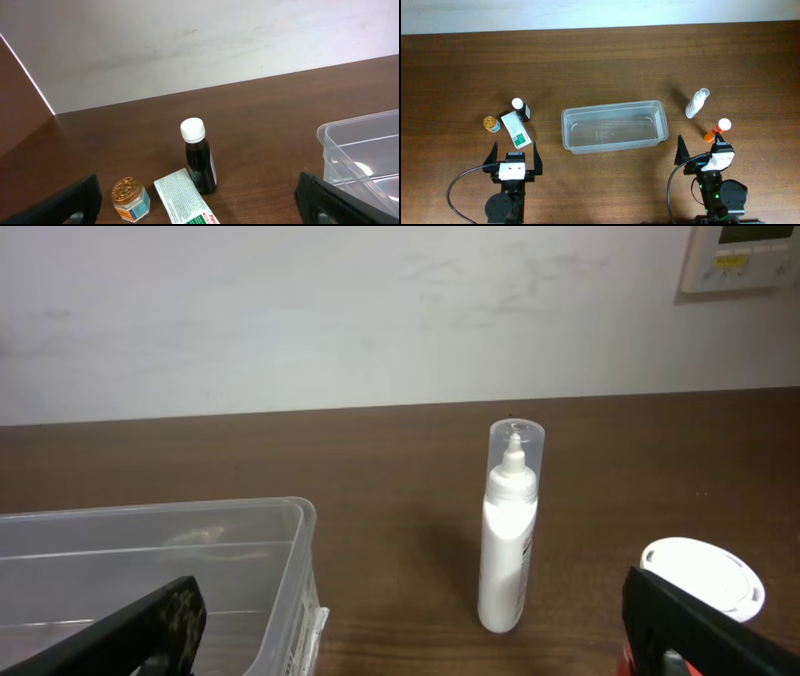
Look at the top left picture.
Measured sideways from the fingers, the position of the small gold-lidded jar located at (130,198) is four inches left.
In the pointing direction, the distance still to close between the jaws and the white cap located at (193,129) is six inches.
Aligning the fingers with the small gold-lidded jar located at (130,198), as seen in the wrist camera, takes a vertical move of six inches down.
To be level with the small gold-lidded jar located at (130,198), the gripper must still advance four inches.
